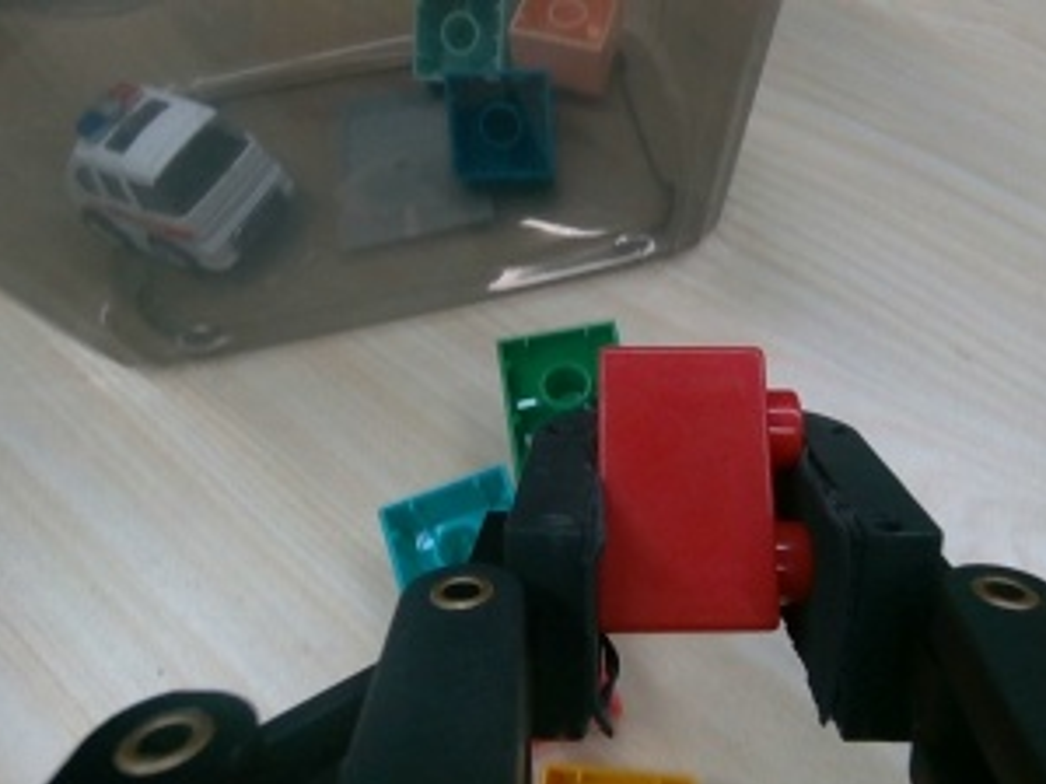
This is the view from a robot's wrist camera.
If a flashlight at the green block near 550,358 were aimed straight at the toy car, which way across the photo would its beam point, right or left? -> Left.
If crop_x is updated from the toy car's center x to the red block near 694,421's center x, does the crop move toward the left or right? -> Right.
